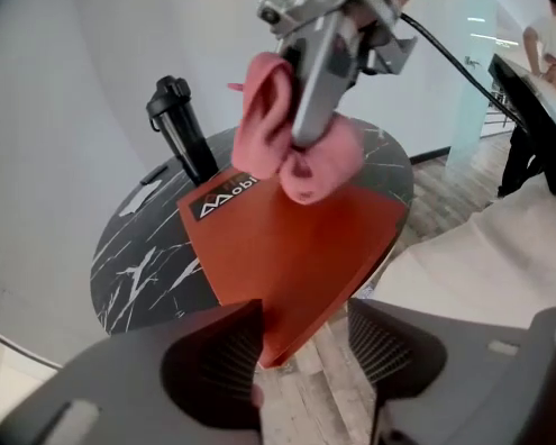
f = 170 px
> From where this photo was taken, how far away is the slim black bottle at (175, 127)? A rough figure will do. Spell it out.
two hundred seventy-six millimetres
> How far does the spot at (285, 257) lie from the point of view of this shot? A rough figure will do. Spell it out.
one hundred thirty millimetres
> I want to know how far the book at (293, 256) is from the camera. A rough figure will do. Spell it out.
one hundred twenty-nine millimetres
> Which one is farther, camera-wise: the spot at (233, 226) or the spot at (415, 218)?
the spot at (415, 218)
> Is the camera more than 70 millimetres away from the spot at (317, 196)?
yes
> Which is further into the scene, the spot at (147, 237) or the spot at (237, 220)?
the spot at (147, 237)
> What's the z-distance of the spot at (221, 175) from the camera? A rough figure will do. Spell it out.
two hundred sixty-three millimetres
